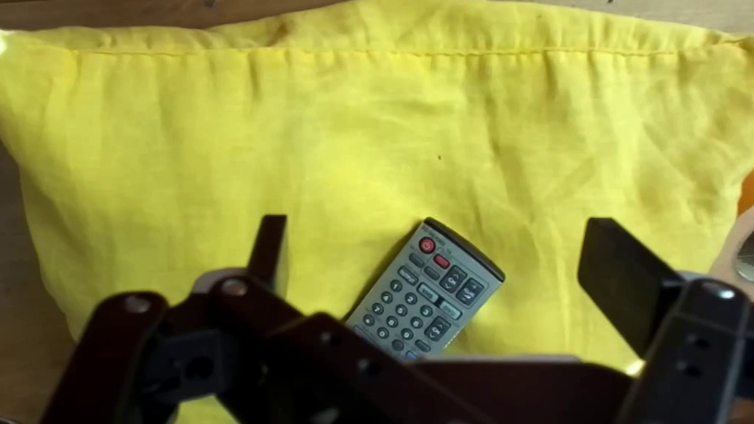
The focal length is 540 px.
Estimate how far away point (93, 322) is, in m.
0.102
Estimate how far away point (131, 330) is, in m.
0.099
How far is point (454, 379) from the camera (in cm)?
9.1
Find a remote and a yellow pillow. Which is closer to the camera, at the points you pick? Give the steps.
Remote: at (439, 281), depth ≈ 28.6 cm
Yellow pillow: at (508, 117), depth ≈ 31.5 cm
Depths: 28.6 < 31.5
Closer to the camera: remote
